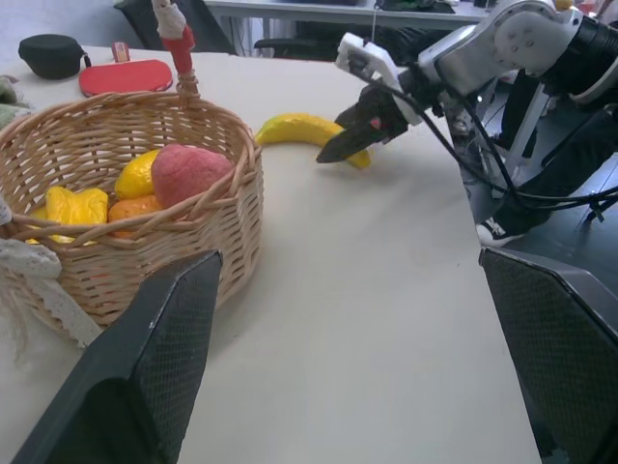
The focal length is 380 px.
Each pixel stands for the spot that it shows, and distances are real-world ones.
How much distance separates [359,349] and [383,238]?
0.402 feet

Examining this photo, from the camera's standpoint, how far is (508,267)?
90mm

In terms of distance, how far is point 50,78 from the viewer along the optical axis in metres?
0.62

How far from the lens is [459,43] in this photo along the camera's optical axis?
34.8cm

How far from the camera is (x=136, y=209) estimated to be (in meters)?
0.30

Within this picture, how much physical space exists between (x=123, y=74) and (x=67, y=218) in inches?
17.69

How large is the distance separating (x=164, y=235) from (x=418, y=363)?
0.602 ft

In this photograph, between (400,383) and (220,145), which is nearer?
(400,383)

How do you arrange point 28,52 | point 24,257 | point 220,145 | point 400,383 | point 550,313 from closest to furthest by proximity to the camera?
point 550,313 → point 24,257 → point 400,383 → point 220,145 → point 28,52

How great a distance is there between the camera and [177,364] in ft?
0.23

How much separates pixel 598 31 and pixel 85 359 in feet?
1.41

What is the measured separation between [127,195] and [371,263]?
0.21 m

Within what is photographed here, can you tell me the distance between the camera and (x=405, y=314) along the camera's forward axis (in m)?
0.29

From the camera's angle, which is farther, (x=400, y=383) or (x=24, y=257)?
(x=400, y=383)

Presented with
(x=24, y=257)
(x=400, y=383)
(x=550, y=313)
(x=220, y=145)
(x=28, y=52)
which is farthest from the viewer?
(x=28, y=52)

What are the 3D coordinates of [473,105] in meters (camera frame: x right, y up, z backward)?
(0.171, 0.133, -0.393)

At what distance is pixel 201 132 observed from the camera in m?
0.35

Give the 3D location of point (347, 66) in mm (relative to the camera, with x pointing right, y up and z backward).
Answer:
(39, 170, -385)

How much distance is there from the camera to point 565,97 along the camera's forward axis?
0.36 meters

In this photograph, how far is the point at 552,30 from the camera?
0.32 m

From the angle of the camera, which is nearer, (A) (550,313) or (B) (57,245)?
(A) (550,313)

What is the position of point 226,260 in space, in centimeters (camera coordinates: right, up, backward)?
(-5.4, -1.7, -24.9)

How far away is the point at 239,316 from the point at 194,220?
0.10 meters
